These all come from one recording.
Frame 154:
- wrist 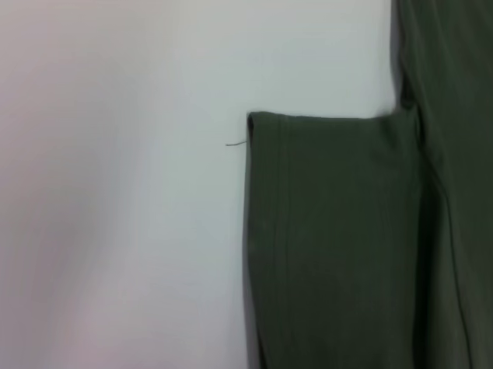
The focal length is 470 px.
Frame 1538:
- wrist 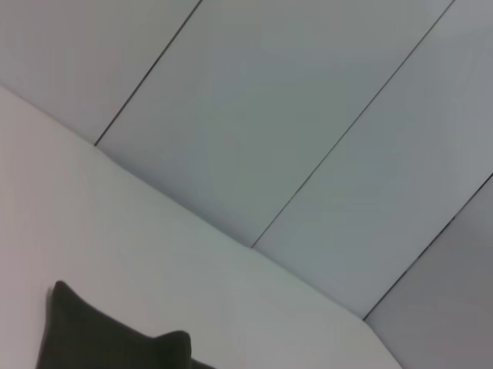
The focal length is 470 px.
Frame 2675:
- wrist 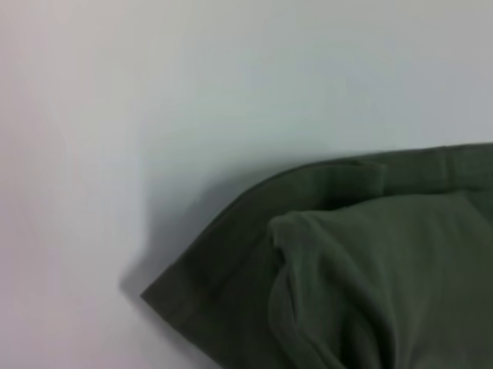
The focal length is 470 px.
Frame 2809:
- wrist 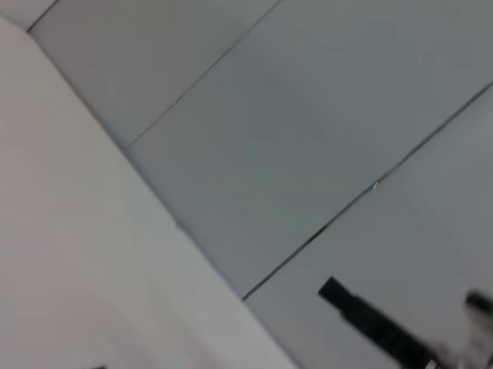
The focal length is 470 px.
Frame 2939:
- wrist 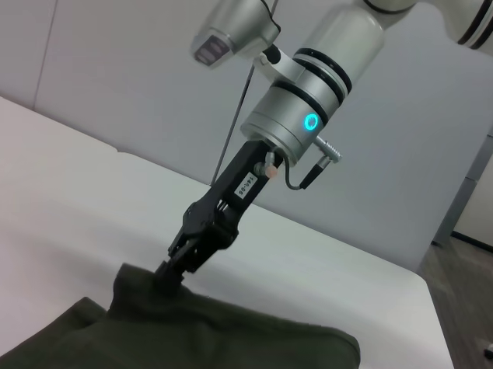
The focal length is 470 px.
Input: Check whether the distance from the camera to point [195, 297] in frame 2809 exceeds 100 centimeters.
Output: Nope
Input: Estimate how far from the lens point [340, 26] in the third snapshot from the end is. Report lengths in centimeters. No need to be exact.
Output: Point [340, 26] in the third snapshot from the end sits about 30 centimeters away.
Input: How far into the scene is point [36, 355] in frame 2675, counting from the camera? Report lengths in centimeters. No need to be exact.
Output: The depth is 18 centimeters.
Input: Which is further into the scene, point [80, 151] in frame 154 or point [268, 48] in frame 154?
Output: Point [268, 48] in frame 154 is further away.
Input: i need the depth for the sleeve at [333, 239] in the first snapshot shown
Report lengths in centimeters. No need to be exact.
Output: Depth: 23 centimeters.
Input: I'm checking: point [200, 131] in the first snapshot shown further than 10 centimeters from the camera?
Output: Yep
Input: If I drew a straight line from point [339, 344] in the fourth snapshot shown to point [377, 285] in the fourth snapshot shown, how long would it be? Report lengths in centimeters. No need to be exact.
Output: It comes to 11 centimeters.
